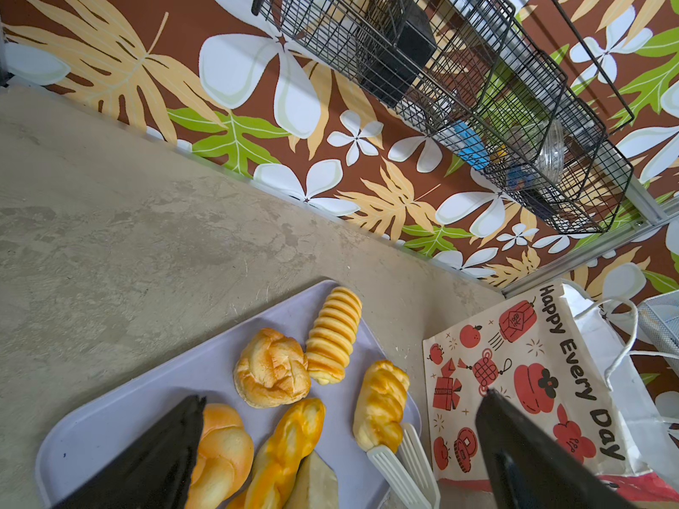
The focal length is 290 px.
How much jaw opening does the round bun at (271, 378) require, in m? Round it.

It's about 0.09 meters across.

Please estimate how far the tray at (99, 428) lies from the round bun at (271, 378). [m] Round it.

Roughly 0.15 meters.

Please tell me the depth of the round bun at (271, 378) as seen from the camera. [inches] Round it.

Roughly 13 inches from the viewpoint.

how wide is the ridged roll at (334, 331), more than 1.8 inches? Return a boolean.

True

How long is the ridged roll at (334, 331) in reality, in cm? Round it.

Maybe 14 centimeters.

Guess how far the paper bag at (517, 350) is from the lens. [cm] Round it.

That's 40 centimeters.

